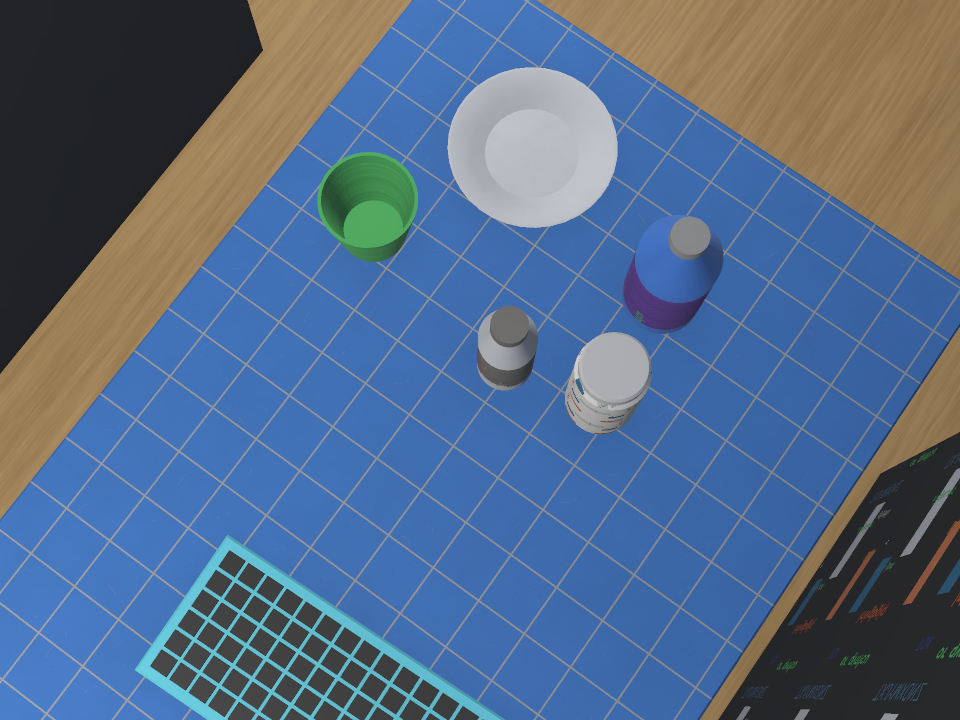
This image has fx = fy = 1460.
depth from camera for the jar near x=608, y=382
I need it in metres. ~1.1 m
If I drew a straight line from the bottle near x=506, y=348 to pixel x=647, y=622, how long would it be in metres? ~0.3 m
How far back from the lens is the cup near x=368, y=204 in metres? ~1.3 m
What depth does the camera see the bottle near x=506, y=348 at in metres? ~1.1 m
Judge whether pixel x=647, y=622 lies more than 2.7 m away from the camera. (yes/no) no
In this photo, does pixel x=262, y=694 lie less than 2 m from the point the shot was taken from? (yes/no) yes
At what distance from the camera does pixel x=578, y=13 appear in metres? ~2.1 m
Estimate how far the jar near x=608, y=382 lies from the cup near x=368, y=204 in the physical scene. I need it in metres. ~0.3 m
